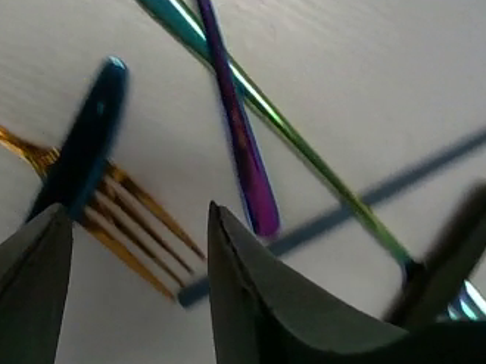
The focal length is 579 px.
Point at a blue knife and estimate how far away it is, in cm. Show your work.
Location: (84, 139)
Endpoints: (66, 137), (107, 157)
Apparent size = √((107 − 66)² + (157 − 137)²) = 46 px
Actual size ≈ 1.7 cm
Distance = focal length × actual size / apparent size = 579 × 1.7 / 46 = 21.4 cm
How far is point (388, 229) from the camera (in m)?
0.221
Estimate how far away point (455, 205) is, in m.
0.220
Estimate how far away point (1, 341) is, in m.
0.084
